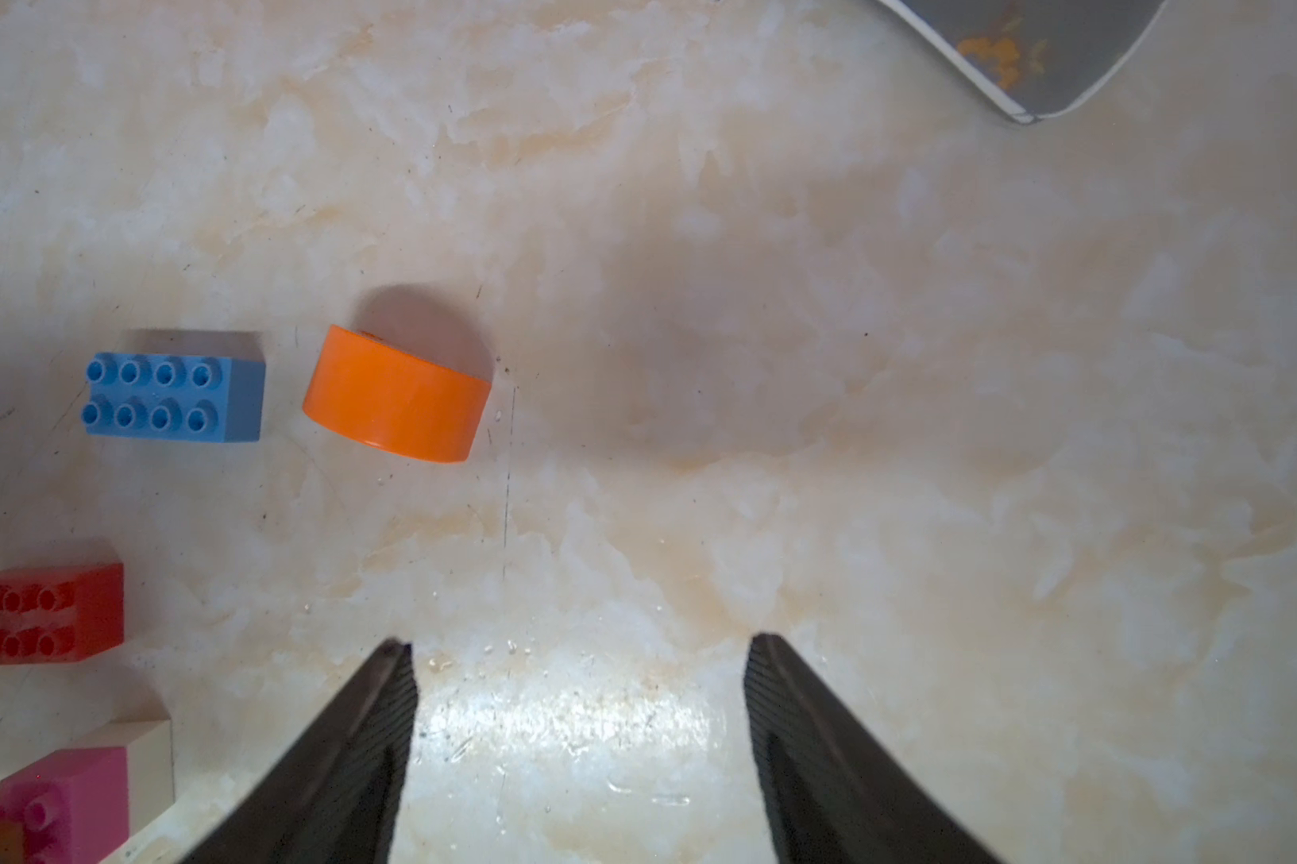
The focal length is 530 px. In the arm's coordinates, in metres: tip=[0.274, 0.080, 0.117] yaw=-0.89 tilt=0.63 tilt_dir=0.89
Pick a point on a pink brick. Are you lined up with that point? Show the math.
Pink brick: at (68, 796)
Spot straight below the gripper: (619, 568)
Gap right in the image ~ -0.188 m
Gap up in the image ~ -0.070 m
Image right, in the arm's axes = (cos(yaw), sin(yaw)) = (cos(-0.89), sin(-0.89)) = (0.629, -0.777)
Image up, in the arm's axes = (-sin(yaw), cos(yaw)) = (0.777, 0.629)
Move = gap right * image right + gap up * image up = -0.188 * (0.629, -0.777) + (-0.070) * (0.777, 0.629) = (-0.173, 0.102) m
Goal = tip + move = (0.274, 0.080) + (-0.173, 0.102) = (0.101, 0.182) m
Distance to move = sqrt((-0.173)**2 + 0.102**2) = 0.201 m
Lined up (within 0.02 m)? 0.201 >= 0.02, so no
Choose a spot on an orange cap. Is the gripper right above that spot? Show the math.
Orange cap: at (396, 402)
Spot straight below the gripper: (619, 568)
Gap right in the image ~ -0.074 m
Gap up in the image ~ 0.056 m
Image right, in the arm's axes = (cos(yaw), sin(yaw)) = (cos(-0.89), sin(-0.89)) = (0.629, -0.777)
Image up, in the arm's axes = (-sin(yaw), cos(yaw)) = (0.777, 0.629)
Move = gap right * image right + gap up * image up = -0.074 * (0.629, -0.777) + 0.056 * (0.777, 0.629) = (-0.003, 0.093) m
Goal = tip + move = (0.274, 0.080) + (-0.003, 0.093) = (0.271, 0.173) m
Distance to move = sqrt((-0.003)**2 + 0.093**2) = 0.093 m
Lined up (within 0.02 m)? 0.093 >= 0.02, so no
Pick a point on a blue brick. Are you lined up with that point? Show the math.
Blue brick: at (158, 395)
Spot straight below the gripper: (619, 568)
Gap right in the image ~ -0.185 m
Gap up in the image ~ 0.061 m
Image right, in the arm's axes = (cos(yaw), sin(yaw)) = (cos(-0.89), sin(-0.89)) = (0.629, -0.777)
Image up, in the arm's axes = (-sin(yaw), cos(yaw)) = (0.777, 0.629)
Move = gap right * image right + gap up * image up = -0.185 * (0.629, -0.777) + 0.061 * (0.777, 0.629) = (-0.069, 0.182) m
Goal = tip + move = (0.274, 0.080) + (-0.069, 0.182) = (0.205, 0.262) m
Distance to move = sqrt((-0.069)**2 + 0.182**2) = 0.195 m
Lined up (within 0.02 m)? 0.195 >= 0.02, so no
